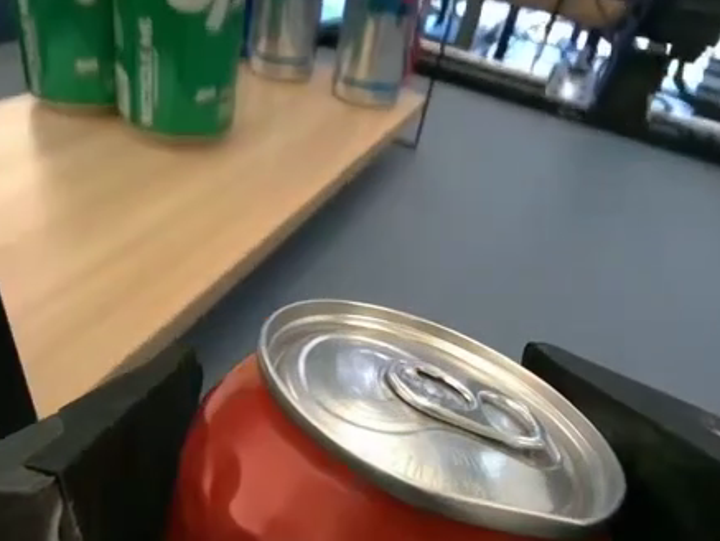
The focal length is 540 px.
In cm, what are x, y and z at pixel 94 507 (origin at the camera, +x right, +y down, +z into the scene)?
(-3.3, 2.9, 6.3)

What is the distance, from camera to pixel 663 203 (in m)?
0.47

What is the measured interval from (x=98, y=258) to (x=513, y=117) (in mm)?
488

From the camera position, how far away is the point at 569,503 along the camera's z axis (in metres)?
0.07

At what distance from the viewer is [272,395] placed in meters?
0.07

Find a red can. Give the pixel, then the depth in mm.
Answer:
(422, 456), 67 mm

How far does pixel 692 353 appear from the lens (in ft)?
0.98

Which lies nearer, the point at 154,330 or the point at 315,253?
the point at 154,330

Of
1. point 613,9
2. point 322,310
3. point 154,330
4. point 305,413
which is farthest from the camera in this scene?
point 613,9

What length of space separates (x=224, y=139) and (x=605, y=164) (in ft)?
1.24

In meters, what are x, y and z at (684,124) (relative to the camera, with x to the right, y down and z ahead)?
(0.345, -0.156, 0.601)

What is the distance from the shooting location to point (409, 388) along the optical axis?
0.08 meters

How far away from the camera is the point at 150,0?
0.24m

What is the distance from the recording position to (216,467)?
0.07 metres

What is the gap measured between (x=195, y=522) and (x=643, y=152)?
1.990ft

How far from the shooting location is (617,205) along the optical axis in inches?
17.51

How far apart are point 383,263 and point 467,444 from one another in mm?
242

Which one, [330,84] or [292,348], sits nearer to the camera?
[292,348]
